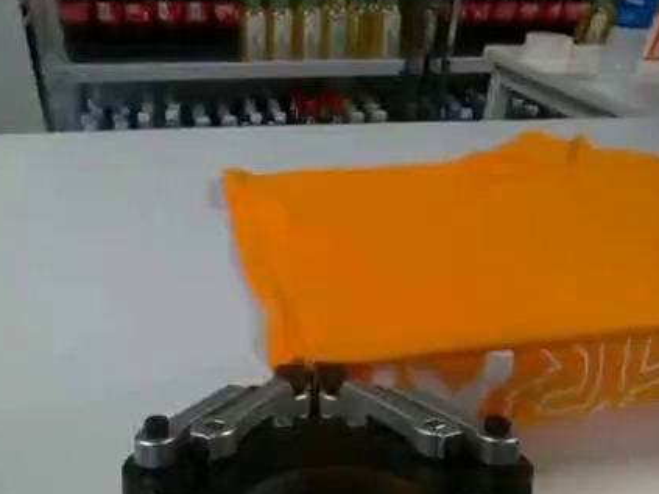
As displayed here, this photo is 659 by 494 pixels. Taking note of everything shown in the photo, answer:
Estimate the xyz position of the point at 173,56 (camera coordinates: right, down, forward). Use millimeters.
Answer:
(-394, -481, 1263)

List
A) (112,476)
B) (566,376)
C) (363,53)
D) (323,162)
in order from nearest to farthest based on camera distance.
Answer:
(112,476), (566,376), (323,162), (363,53)

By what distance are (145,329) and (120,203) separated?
19.2cm

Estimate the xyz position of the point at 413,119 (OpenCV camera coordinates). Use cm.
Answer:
(22.6, -34.9, 143.3)

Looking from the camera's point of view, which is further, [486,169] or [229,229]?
[486,169]

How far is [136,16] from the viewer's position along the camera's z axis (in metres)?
1.19

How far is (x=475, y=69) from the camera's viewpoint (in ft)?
4.59

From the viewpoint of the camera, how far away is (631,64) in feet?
3.39

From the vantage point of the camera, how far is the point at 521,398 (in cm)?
27.1

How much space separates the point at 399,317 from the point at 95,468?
20.0 cm

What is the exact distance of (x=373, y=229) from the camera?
45.1cm

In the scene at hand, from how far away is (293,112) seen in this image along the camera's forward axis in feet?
4.76

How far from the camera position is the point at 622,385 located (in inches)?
11.43

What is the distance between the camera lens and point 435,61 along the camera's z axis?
53.03 inches

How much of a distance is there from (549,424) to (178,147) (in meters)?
0.48

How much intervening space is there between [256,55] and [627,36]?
2.650 ft

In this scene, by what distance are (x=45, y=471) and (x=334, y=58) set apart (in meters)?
1.29

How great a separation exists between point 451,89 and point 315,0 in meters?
0.55

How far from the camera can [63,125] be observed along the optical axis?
4.014 ft

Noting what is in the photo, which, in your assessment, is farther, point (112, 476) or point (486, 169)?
point (486, 169)

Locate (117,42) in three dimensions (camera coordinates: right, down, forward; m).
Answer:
(-0.528, -0.509, 1.230)

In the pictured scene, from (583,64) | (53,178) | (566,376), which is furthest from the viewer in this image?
(583,64)

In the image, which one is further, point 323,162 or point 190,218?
point 323,162
